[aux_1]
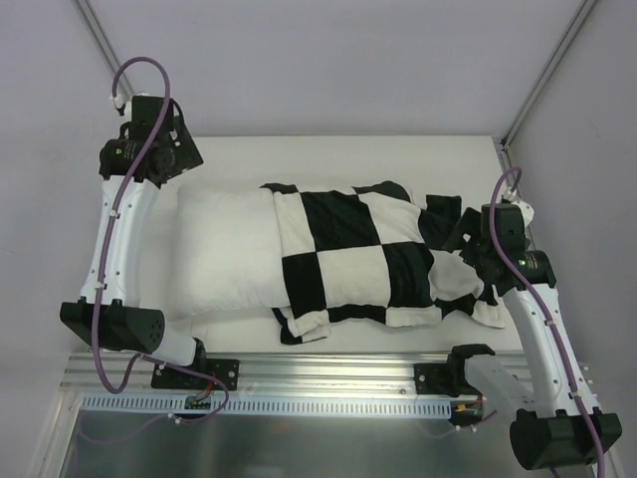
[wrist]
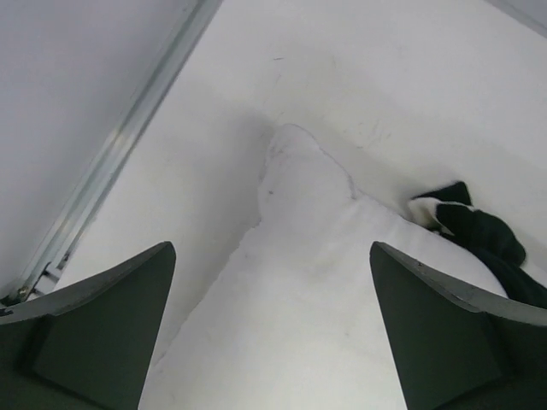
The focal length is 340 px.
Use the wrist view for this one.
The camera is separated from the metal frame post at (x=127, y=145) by 47 centimeters.
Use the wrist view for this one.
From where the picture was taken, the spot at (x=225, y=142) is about 45 centimeters away.
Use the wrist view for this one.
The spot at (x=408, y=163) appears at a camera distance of 43 centimeters.
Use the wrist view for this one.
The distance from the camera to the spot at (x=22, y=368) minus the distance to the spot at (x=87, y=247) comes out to -41 centimeters.
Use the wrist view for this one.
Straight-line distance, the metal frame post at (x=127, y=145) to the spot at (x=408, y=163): 38 centimeters.
